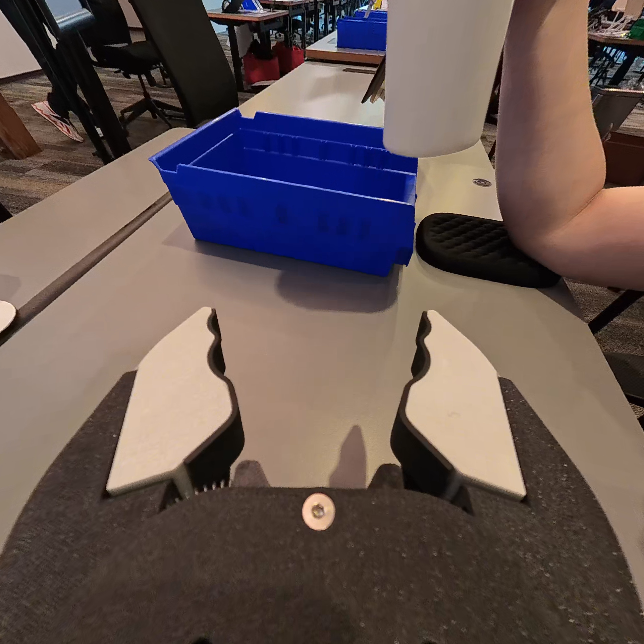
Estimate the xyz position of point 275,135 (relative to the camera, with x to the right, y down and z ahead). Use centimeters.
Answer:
(-7.2, -29.0, 42.1)

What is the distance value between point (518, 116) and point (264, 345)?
34.8cm

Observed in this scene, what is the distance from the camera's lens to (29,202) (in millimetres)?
1683

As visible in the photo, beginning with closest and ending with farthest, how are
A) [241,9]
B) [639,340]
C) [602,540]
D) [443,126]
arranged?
[602,540] < [443,126] < [639,340] < [241,9]

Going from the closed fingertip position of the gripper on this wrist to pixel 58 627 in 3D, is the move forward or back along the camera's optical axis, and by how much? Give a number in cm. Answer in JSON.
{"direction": "back", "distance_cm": 10.7}

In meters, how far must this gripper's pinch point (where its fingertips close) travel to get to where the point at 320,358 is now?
0.125

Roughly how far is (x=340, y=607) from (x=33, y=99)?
16.102 ft

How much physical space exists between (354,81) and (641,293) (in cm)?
127.4

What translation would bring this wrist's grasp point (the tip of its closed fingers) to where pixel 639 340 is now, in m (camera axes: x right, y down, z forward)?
(1.439, 0.094, 1.078)

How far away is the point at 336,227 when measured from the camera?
0.962 ft

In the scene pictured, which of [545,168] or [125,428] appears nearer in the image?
[125,428]

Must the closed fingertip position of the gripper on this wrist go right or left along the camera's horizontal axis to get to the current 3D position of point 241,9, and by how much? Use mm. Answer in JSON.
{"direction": "left", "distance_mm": 980}

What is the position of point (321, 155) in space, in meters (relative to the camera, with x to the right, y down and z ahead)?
(-0.001, -0.262, 0.426)

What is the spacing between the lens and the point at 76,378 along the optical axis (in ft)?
0.773

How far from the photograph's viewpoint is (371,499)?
51mm

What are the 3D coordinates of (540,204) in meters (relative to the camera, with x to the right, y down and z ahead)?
(0.246, -0.132, 0.305)

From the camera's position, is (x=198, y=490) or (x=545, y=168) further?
(x=545, y=168)

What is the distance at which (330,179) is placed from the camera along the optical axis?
445mm

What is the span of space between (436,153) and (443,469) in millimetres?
207

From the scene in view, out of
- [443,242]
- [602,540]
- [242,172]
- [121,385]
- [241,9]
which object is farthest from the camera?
[241,9]

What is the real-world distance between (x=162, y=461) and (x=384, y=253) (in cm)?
29.0

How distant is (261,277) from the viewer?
1.078 feet

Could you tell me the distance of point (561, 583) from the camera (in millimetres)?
45

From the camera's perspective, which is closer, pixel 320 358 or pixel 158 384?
pixel 158 384

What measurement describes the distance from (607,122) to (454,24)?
14.938 ft

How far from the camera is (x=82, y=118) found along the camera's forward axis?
1.424 metres

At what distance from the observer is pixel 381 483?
0.057 m
